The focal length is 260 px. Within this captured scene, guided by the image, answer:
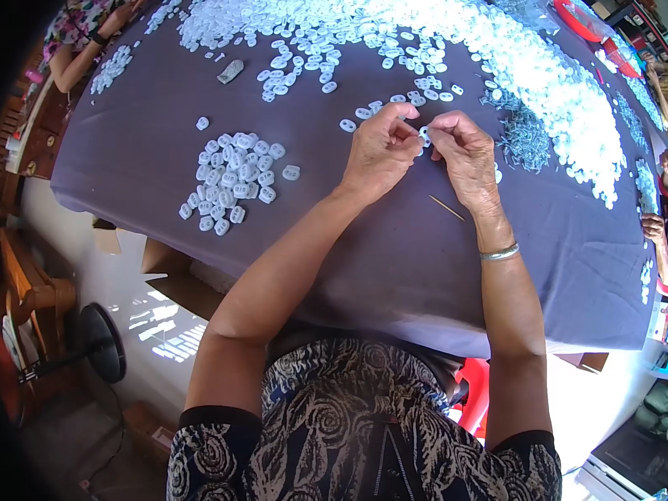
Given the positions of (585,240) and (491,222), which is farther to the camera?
(585,240)

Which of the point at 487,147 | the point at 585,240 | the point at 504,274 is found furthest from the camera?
the point at 585,240

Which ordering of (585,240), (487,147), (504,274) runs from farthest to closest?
(585,240), (504,274), (487,147)

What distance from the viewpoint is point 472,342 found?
0.34m

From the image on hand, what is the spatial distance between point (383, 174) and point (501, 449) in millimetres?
326

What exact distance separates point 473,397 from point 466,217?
1.038ft

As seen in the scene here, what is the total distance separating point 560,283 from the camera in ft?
0.99

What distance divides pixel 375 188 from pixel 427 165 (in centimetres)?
10.7

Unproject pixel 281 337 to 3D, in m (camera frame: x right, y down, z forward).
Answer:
(-0.091, 0.143, 0.410)

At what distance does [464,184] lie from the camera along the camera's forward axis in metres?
0.25

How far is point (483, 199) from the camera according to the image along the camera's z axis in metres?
0.25

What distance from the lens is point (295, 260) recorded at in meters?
0.26

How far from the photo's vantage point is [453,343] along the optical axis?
1.168 ft

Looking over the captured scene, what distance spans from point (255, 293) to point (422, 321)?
0.708 ft

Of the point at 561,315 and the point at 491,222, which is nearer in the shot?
the point at 491,222

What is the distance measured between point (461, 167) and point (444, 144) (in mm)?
31

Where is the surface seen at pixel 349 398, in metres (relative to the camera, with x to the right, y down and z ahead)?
(0.013, 0.166, 0.255)

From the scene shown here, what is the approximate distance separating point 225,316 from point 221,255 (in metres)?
0.10

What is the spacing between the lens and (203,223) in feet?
1.05

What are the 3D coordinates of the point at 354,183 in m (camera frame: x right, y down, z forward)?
(0.020, -0.066, 0.251)

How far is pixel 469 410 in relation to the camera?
0.34 meters

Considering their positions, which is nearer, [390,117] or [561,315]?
[390,117]

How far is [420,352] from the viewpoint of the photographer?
395 mm
